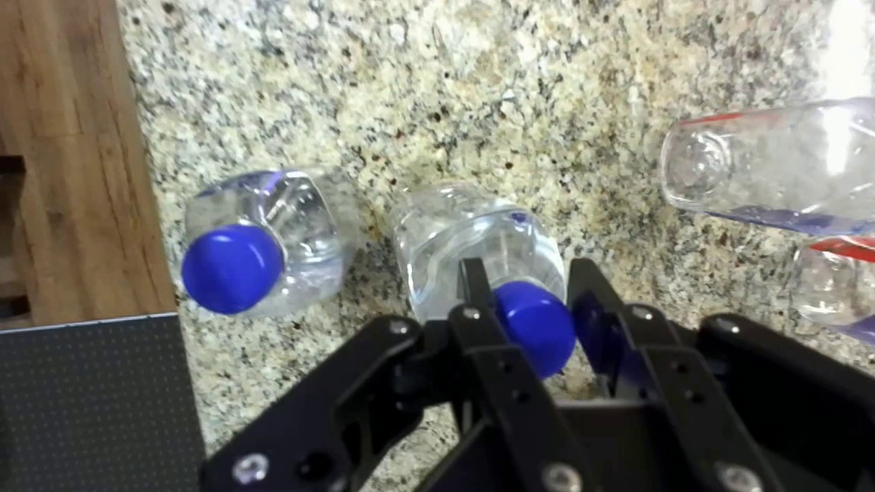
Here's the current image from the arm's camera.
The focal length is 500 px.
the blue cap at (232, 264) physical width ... 0.033 metres
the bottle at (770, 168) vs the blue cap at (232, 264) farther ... the bottle
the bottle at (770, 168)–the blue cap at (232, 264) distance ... 0.248 metres
